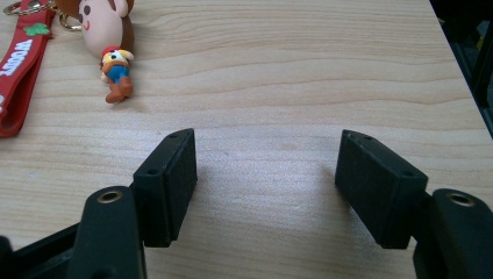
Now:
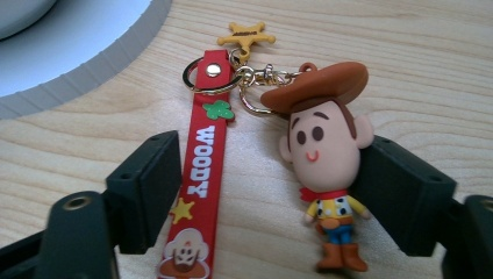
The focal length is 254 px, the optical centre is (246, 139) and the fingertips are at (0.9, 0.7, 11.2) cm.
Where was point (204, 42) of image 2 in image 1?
out of view
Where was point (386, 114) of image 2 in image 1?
[170, 16]
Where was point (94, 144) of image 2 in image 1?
out of view
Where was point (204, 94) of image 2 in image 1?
[22, 19]
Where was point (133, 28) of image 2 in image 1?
out of view
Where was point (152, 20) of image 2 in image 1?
out of view
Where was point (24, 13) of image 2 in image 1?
out of view
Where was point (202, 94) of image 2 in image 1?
[21, 20]
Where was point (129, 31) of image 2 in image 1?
out of view
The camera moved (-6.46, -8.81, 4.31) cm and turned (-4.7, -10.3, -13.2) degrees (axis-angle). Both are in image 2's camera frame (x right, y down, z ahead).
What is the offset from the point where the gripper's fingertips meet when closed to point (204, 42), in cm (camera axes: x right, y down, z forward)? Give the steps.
Match in image 1: out of view, so can't triangulate
Depth ≈ 14.2 cm
Right of the camera = (x − centre x) × depth ÷ focal length = (204 − 246) × 14.2 ÷ 254 = -2.3 cm
Down from the camera = (y − centre y) × depth ÷ focal length = (42 − 139) × 14.2 ÷ 254 = -5.4 cm
From the fingertips = (right, down, depth) − fingertips = (-2.3, -5.4, 14.2) − (0.9, 0.7, 11.2) = (-3.2, -6.1, 3.0) cm
Would the fingertips close on that exact spot? no
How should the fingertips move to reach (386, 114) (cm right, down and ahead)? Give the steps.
Match in image 1: (170, 16)
Lens distortion: small
Corrected for the turn = (170, 16) rotated by (4.7, 10.3, 13.2) degrees = (248, -16)
Disparity in x = 248 − 386 = -138 px
Pixels from centre = 248 − 246 = 2 px
Depth = (focal length × move right − pixels from centre × move ahead) ÷ disparity = (254 × (-6.46) − 2 × 4.31) ÷ (-138) = (-1640.84 − 8.62) ÷ (-138) = -1649.46 ÷ (-138) = 12.0 cm
Right of the camera = (x − centre x) × depth ÷ focal length = (386 − 246) × 12.0 ÷ 254 = 6.6 cm
Down from the camera = (y − centre y) × depth ÷ focal length = (114 − 139) × 12.0 ÷ 254 = -1.2 cm
From the fingertips = (right, down, depth) − fingertips = (6.6, -1.2, 12.0) − (0.9, 0.7, 11.2) = (5.7, -1.9, 0.8) cm
Would the fingertips close on that exact spot? no
